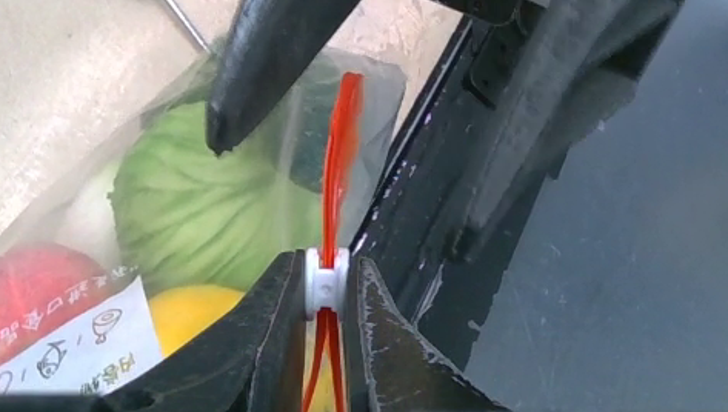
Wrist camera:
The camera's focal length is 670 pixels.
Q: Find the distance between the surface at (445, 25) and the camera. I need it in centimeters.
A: About 52.1 centimeters from the camera.
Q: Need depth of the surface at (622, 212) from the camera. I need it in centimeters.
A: About 57.1 centimeters from the camera.
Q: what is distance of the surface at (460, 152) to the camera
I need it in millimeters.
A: Looks like 498 millimeters.
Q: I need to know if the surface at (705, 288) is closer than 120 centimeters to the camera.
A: yes
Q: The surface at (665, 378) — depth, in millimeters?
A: Close to 558 millimeters.
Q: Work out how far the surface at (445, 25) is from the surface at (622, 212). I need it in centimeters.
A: Around 22.2 centimeters.
